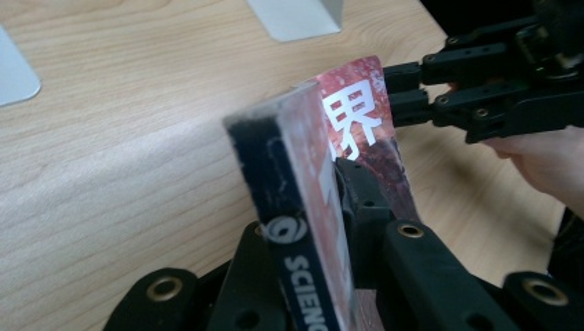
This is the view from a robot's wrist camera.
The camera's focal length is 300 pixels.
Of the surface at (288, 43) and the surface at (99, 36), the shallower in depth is the surface at (99, 36).
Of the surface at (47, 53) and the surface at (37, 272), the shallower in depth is the surface at (37, 272).
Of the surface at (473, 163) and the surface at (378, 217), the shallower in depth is the surface at (378, 217).
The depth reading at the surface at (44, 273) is 11.9 cm.
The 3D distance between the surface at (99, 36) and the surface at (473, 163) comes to 33.4 cm.
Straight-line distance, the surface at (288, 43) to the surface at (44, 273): 21.5 cm.
